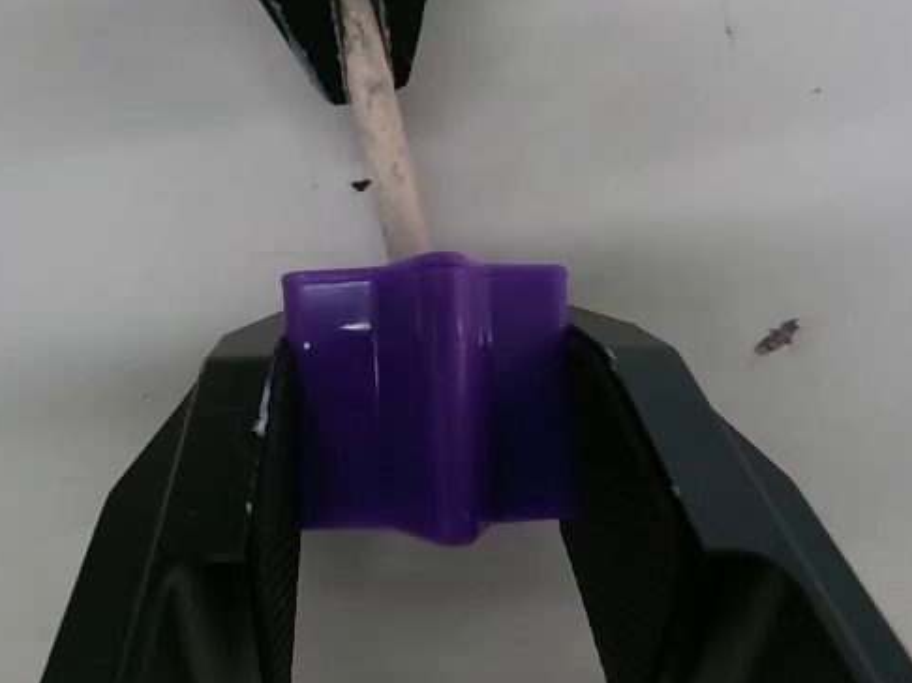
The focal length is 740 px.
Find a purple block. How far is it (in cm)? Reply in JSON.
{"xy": [430, 355], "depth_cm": 7.5}
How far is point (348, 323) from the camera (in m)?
0.081
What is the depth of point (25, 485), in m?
0.098
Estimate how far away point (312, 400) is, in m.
0.080
